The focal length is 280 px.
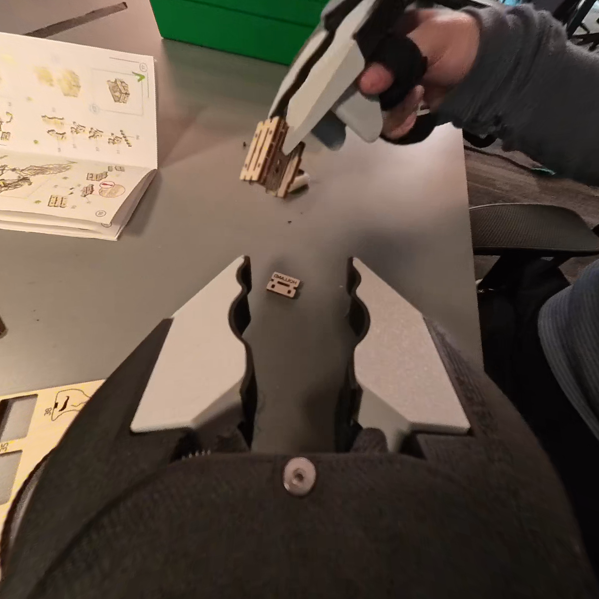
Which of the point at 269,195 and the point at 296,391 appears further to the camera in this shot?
the point at 269,195

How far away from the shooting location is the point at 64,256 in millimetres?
194

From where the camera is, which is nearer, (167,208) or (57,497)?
(57,497)

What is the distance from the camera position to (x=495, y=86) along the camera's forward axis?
189 mm

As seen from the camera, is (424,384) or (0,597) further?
(424,384)

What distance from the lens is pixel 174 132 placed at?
0.28 metres

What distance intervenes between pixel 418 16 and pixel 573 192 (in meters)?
2.07

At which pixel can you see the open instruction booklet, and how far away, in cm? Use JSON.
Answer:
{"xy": [55, 136], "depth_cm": 23.9}

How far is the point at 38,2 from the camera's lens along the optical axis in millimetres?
431

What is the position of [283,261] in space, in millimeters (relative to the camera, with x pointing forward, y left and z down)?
(212, 13, -30)

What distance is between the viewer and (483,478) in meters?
0.06

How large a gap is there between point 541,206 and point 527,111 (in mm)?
287

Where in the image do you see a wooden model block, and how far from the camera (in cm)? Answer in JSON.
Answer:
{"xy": [267, 157], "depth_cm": 14.8}

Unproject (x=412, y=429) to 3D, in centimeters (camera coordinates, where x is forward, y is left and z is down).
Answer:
(6.3, -2.5, 2.9)

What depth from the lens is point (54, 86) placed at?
0.23 metres

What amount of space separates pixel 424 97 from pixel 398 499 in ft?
0.87

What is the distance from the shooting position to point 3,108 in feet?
0.76

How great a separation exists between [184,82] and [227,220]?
25.6 cm

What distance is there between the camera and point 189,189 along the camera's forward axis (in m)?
0.24
